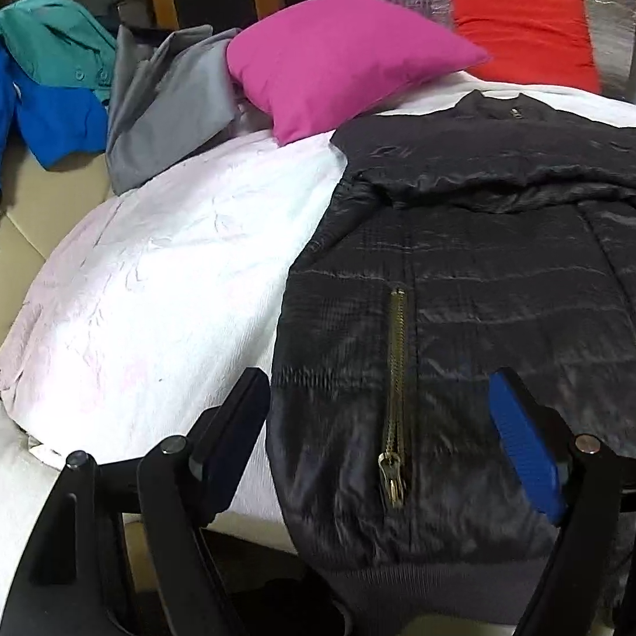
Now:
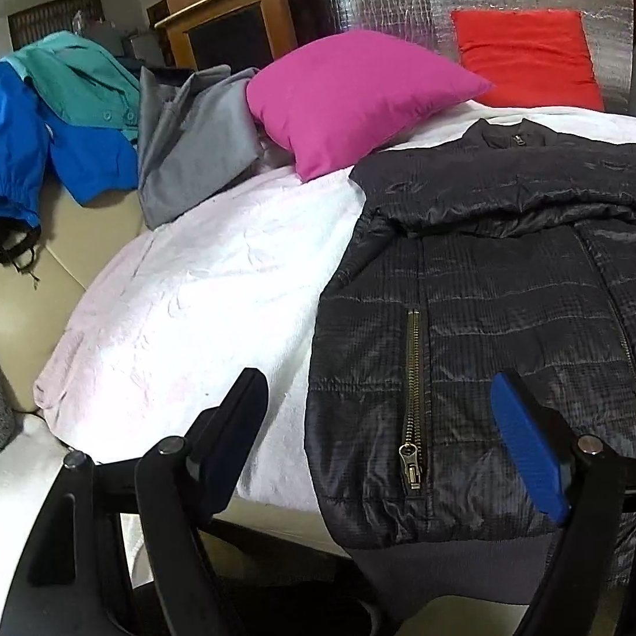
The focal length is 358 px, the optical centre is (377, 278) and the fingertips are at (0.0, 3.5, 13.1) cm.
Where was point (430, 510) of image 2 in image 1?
[415, 531]
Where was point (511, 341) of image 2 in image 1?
[513, 333]
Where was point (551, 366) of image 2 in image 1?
[560, 364]
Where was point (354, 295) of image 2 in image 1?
[329, 270]
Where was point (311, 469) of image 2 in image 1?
[274, 477]
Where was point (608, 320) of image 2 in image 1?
[620, 313]
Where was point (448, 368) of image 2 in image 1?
[438, 362]
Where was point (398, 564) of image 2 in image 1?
[375, 585]
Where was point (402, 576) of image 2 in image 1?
[381, 597]
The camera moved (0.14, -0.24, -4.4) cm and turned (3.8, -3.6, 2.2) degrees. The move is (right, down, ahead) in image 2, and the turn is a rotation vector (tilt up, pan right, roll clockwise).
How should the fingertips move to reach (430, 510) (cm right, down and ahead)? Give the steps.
In image 1: (415, 531)
Lens distortion: too large to triangulate
Depth by eye: about 18.4 cm
Right of the camera: about 3.3 cm
Down from the camera: about 14.2 cm
Offset = (right, down, depth) - fingertips = (3.3, 14.2, 18.4) - (0.0, 3.5, 13.1) = (3.3, 10.7, 5.3) cm
Would the fingertips close on that exact spot? no
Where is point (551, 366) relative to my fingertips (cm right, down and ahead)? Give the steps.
In image 1: (560, 364)
Lens distortion: noticeable, but triangulation still works here
With the camera's turn undone = (560, 364) rotated by (-3.8, 3.6, -2.2) degrees = (597, 385)
Shift in x = 597 - 551 = 46 px
Pixels from centre = 597 - 377 = 220 px
Depth = (focal length * move right - pixels from centre * move ahead) / shift = (358 * 0.14 - 220 * (-4.4)) / 46 = (50.12 - (-968)) / 46 = 1018.12 / 46 = 22.1 cm
Right of the camera: about 12.0 cm
Down from the camera: about 6.1 cm
Offset = (right, down, depth) - fingertips = (12.0, 6.1, 22.1) - (0.0, 3.5, 13.1) = (12.0, 2.6, 9.0) cm
Would the fingertips close on that exact spot? no
